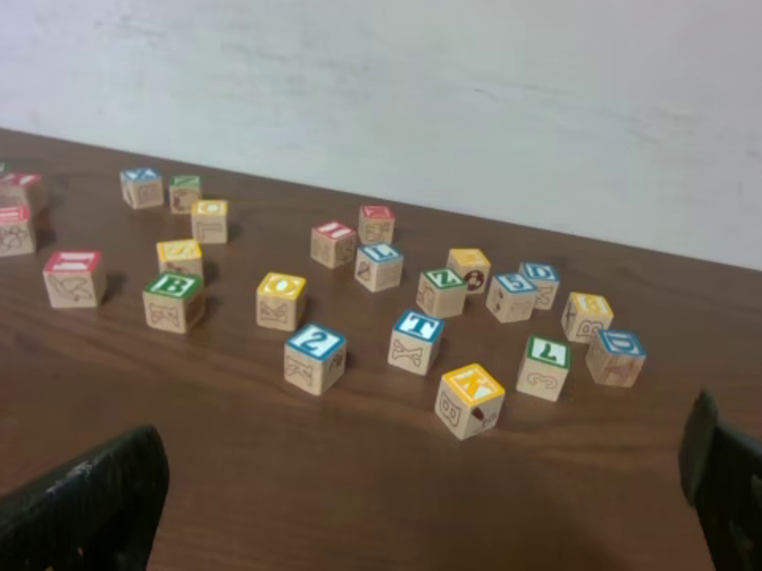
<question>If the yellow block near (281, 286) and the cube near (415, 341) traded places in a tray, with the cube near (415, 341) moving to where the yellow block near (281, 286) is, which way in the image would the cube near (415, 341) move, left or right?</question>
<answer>left</answer>
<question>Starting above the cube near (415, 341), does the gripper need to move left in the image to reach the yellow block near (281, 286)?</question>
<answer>yes</answer>
